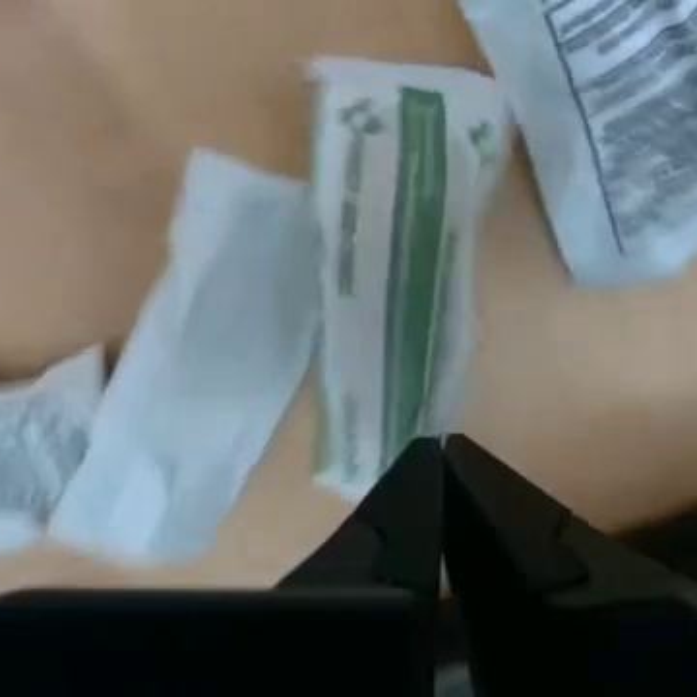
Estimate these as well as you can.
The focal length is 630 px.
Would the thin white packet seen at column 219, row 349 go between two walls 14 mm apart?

no

